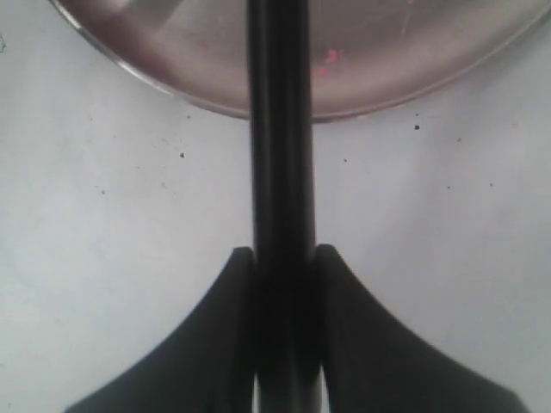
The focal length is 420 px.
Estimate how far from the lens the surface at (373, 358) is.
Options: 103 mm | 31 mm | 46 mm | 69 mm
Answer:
69 mm
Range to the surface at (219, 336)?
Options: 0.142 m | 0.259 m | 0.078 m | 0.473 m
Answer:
0.078 m
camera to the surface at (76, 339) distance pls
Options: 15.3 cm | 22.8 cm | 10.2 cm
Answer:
22.8 cm
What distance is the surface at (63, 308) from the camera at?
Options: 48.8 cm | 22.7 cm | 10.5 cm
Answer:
22.7 cm
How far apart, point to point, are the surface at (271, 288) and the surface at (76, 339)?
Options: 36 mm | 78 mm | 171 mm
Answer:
171 mm
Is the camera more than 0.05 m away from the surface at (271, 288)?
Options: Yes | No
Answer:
Yes
